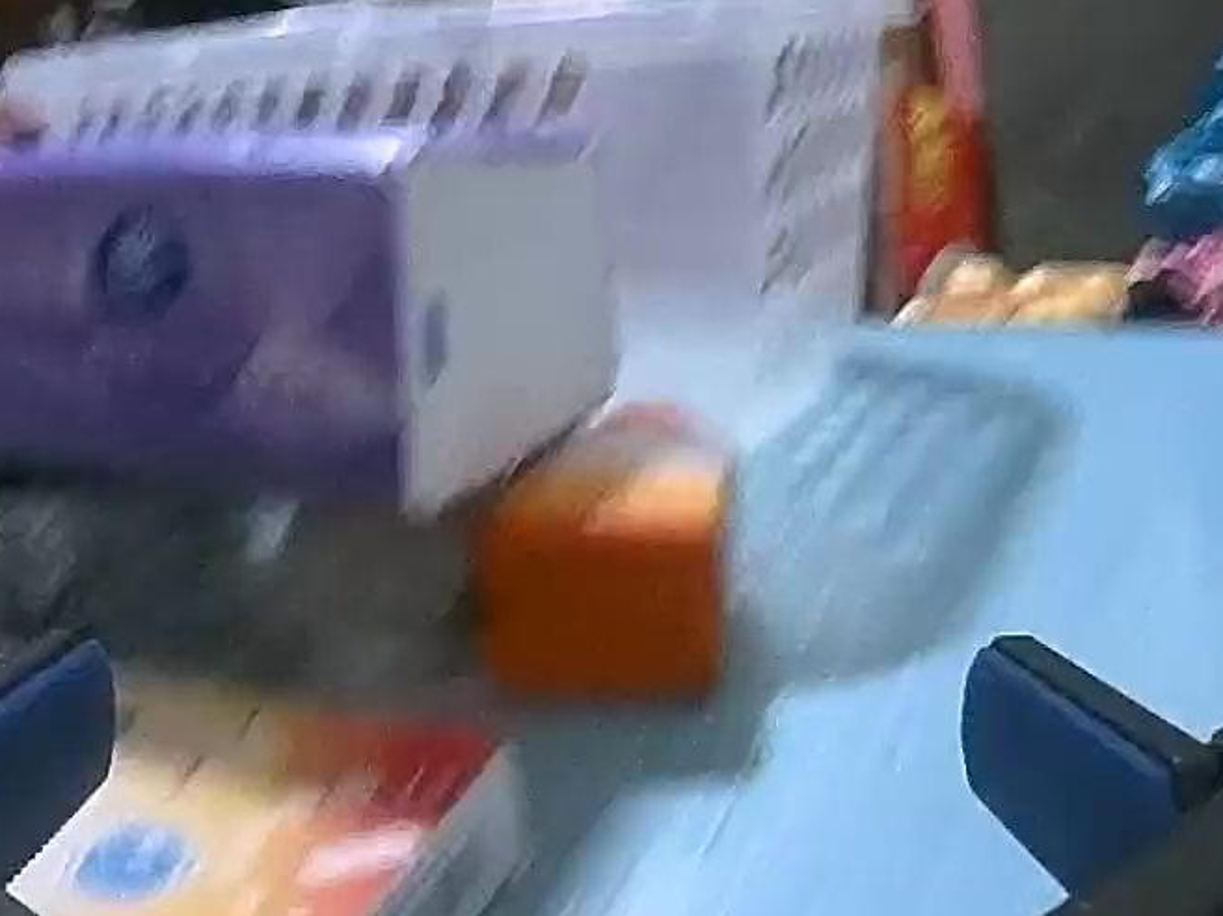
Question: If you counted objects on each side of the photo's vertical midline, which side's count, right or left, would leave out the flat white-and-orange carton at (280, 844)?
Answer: right

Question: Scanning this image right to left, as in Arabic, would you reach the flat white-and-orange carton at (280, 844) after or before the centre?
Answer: after

